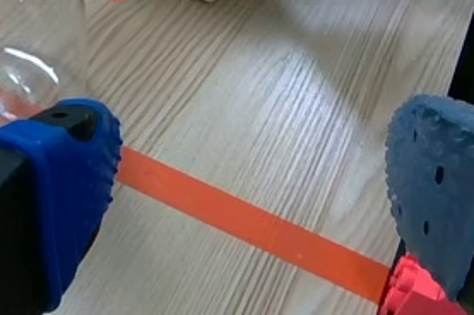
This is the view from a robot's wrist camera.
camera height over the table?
About 0.250 metres

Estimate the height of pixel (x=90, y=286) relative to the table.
About 0.000 metres

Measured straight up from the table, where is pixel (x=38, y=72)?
About 0.041 metres

